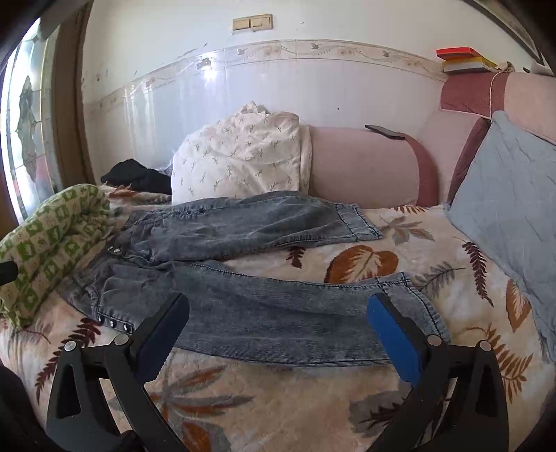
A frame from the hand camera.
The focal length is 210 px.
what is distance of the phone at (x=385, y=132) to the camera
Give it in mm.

The phone at (x=385, y=132) sits about 611 millimetres away.

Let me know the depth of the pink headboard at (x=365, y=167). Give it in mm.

Depth: 546 millimetres.

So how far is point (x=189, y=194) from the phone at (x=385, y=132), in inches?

That's roughly 26.1 inches.

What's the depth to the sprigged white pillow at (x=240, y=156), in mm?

The camera is 513 millimetres from the sprigged white pillow at (x=240, y=156).

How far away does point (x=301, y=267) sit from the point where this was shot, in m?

Somewhere near 0.350 metres.

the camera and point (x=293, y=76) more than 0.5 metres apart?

Yep

